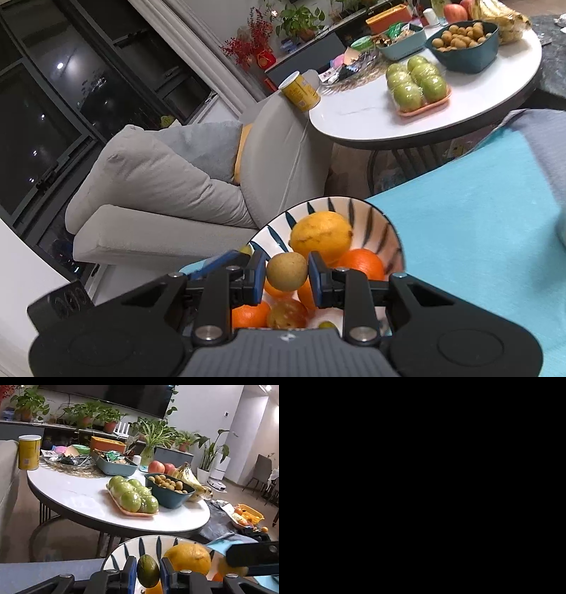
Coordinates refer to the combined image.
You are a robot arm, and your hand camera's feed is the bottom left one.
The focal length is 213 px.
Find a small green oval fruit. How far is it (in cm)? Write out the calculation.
Pixel: (147, 571)
Edges: (147, 554), (149, 588)
Size in pixels = √((149 − 147)² + (588 − 554)²) = 34 px
Actual size ≈ 2.5 cm
Depth = focal length × actual size ÷ size in pixels = 213 × 2.5 ÷ 34 = 15.7 cm
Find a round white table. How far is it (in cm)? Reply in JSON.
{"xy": [78, 493], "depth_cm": 63.1}
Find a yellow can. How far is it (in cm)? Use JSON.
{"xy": [29, 452], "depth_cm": 64.2}
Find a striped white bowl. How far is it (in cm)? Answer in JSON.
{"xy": [143, 547], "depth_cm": 23.0}
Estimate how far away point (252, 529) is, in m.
1.009
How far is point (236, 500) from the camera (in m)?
3.250
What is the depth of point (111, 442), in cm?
108.1
